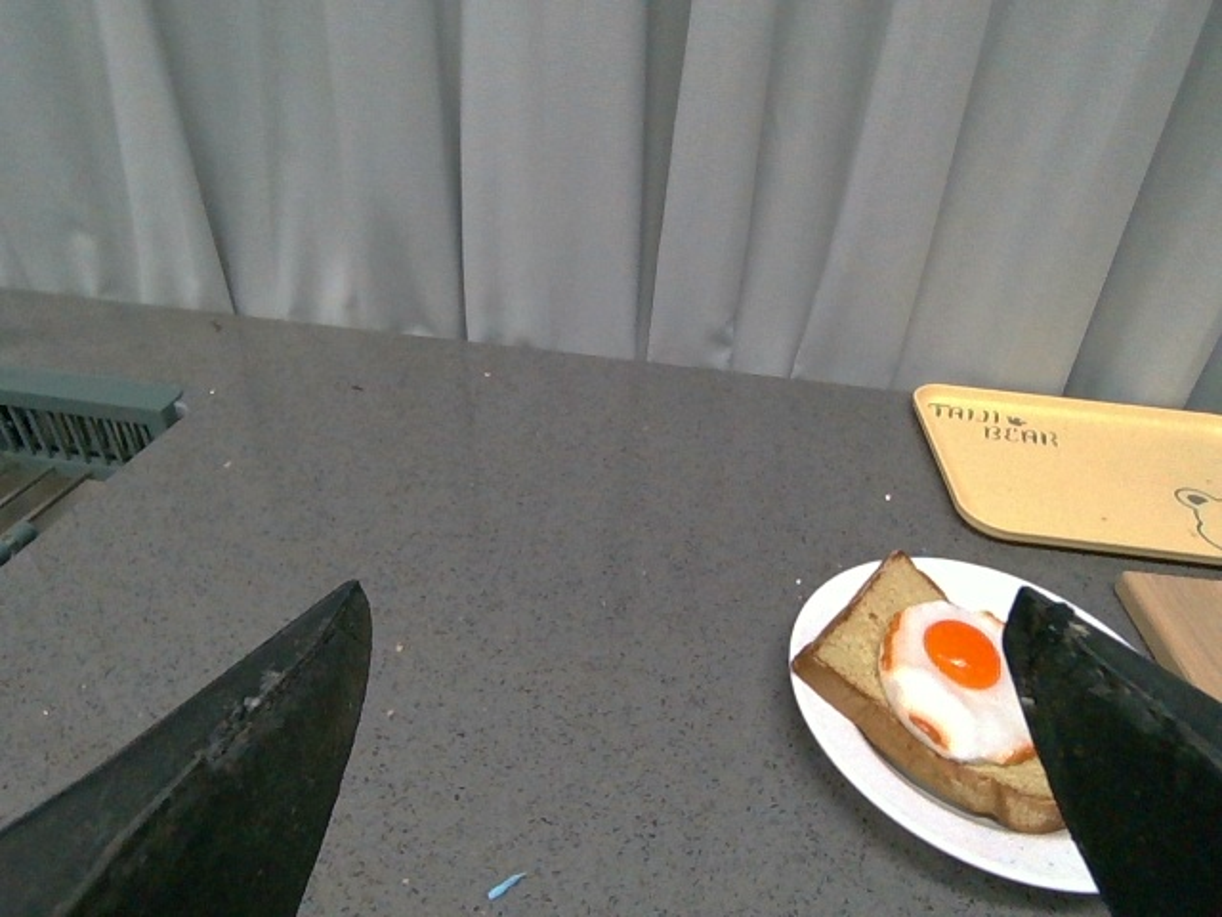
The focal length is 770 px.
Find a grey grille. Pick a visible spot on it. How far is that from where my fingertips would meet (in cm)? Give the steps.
Where the fingertips would meet: pixel (687, 608), depth ≈ 10.2 cm
Grey grille: pixel (77, 411), depth ≈ 63.8 cm
Ahead = object depth − fingertip depth = 63.8 − 10.2 = 53.6 cm
Right of the fingertips ≈ -46.0 cm
Down from the fingertips ≈ -6.7 cm
Straight-line distance = √(ahead² + right² + down²) = √(53.6² + (-46.0)² + (-6.7)²) = 70.9 cm
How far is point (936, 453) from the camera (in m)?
0.625
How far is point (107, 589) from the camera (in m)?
0.458
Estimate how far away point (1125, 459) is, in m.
0.645
